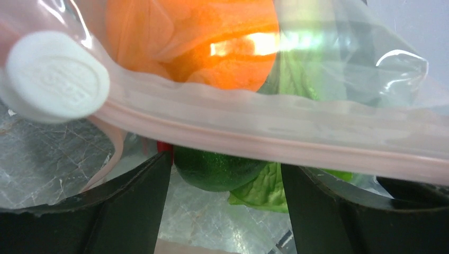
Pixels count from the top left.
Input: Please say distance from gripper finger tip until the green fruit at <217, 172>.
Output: 1.2 cm
